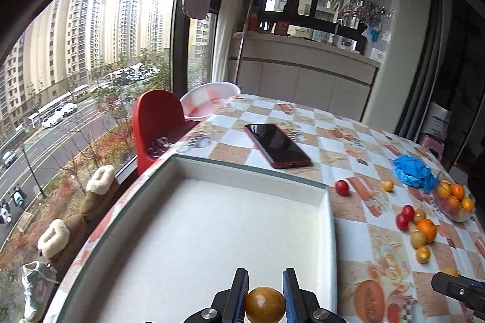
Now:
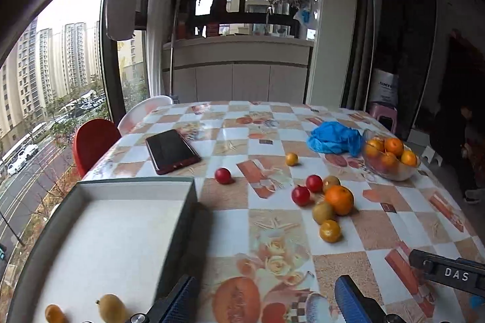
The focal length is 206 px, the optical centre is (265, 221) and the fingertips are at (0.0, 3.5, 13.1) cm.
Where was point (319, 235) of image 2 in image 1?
[415, 256]
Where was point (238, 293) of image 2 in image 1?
[371, 293]
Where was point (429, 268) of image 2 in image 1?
[482, 305]
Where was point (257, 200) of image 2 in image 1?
[371, 217]
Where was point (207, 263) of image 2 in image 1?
[345, 266]
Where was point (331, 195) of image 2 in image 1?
[423, 226]
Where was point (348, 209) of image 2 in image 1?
[432, 239]
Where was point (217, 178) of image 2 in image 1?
[337, 188]
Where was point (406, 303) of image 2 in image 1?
[460, 316]
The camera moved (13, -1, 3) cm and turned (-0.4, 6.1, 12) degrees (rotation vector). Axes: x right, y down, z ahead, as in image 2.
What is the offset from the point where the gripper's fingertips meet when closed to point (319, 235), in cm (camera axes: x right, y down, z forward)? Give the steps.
In image 1: (415, 256)
Lens distortion: too large to triangulate
Depth by eye: about 22.6 cm
Right of the camera = (x - centre x) * depth / focal length = (319 - 265) * 22.6 / 206 = 5.9 cm
Down from the camera = (y - centre y) * depth / focal length = (235 - 221) * 22.6 / 206 = 1.5 cm
Offset = (right, down, depth) - fingertips = (5.9, 1.5, 22.6) - (0.0, 3.5, 13.1) = (5.9, -2.0, 9.5) cm
If I closed now, would that point be between the fingertips? no
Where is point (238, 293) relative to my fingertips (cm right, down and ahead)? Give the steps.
In image 1: (371, 293)
Lens distortion: too large to triangulate
Depth by eye: about 17.4 cm
Right of the camera: about -2.4 cm
Down from the camera: about 6.3 cm
Offset = (right, down, depth) - fingertips = (-2.4, 6.3, 17.4) - (0.0, 3.5, 13.1) = (-2.4, 2.8, 4.3) cm
If I closed now, would that point be between the fingertips? no
